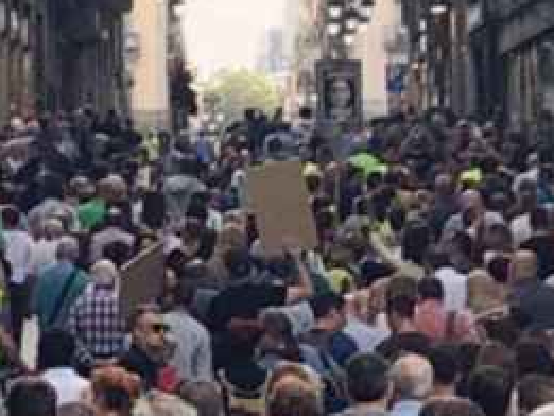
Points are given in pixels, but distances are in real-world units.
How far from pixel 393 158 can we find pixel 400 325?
96.6 feet

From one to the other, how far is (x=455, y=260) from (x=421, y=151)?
21.9 m

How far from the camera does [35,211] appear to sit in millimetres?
35382

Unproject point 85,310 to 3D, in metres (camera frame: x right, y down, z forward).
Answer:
(-1.14, 0.61, 24.16)

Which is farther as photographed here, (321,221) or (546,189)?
(546,189)

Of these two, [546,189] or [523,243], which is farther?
[546,189]

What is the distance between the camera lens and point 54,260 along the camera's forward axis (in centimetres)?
3059

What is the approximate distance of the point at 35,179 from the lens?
4030cm

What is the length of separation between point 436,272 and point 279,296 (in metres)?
2.36

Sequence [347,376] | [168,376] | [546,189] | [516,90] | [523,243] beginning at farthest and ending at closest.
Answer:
1. [516,90]
2. [546,189]
3. [523,243]
4. [168,376]
5. [347,376]

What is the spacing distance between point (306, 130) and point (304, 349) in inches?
2205

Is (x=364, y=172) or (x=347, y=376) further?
(x=364, y=172)

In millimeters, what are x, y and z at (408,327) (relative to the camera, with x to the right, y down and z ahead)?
(688, 627, 21147)

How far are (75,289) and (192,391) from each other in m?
10.0

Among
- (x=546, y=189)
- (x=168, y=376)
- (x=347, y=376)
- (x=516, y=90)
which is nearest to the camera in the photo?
(x=347, y=376)

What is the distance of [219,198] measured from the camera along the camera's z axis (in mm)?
44234

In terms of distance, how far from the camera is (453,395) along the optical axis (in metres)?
16.5

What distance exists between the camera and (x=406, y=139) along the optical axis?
2115 inches

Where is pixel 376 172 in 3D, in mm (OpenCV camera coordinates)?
(1084, -381, 43968)

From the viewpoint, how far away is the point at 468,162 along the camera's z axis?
149 feet

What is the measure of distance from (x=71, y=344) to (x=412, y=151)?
30833 millimetres

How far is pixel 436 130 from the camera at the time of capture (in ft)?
187

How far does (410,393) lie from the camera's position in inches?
650
